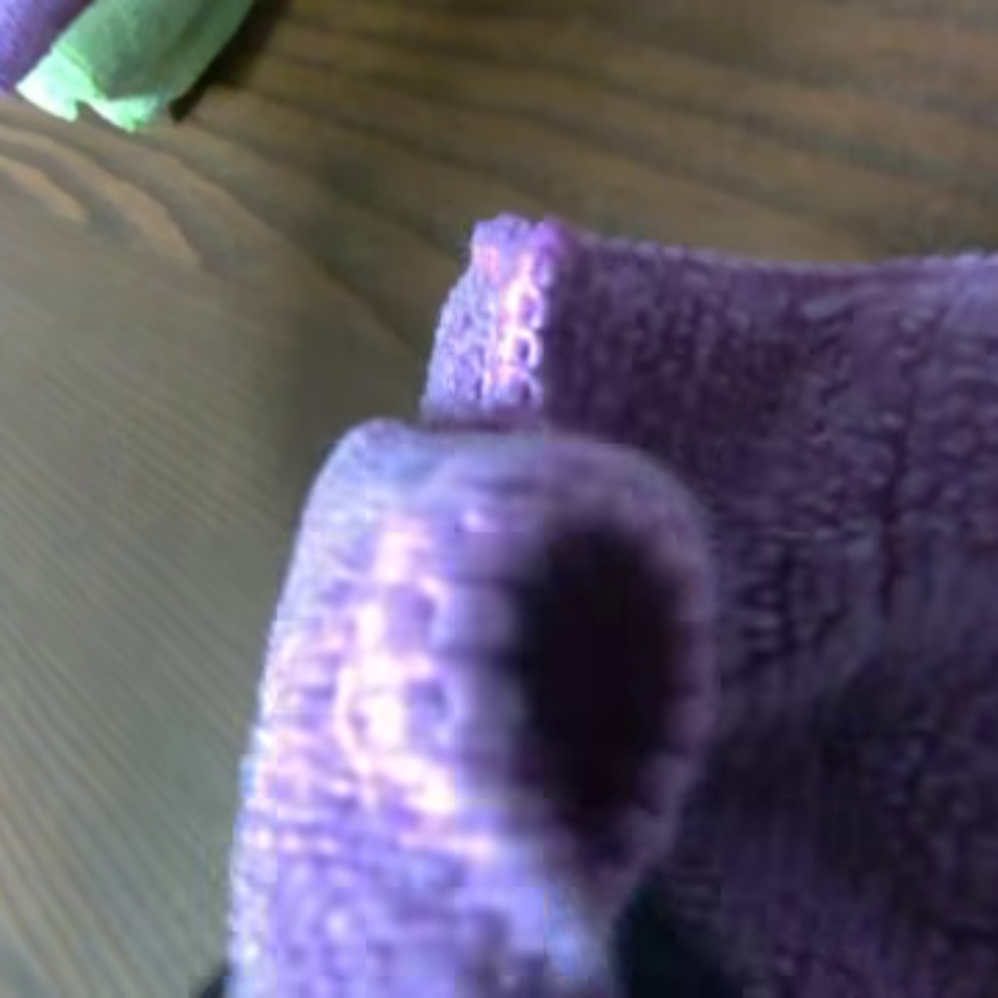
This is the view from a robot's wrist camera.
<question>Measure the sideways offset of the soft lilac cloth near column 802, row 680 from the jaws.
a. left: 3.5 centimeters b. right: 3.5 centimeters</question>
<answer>b</answer>
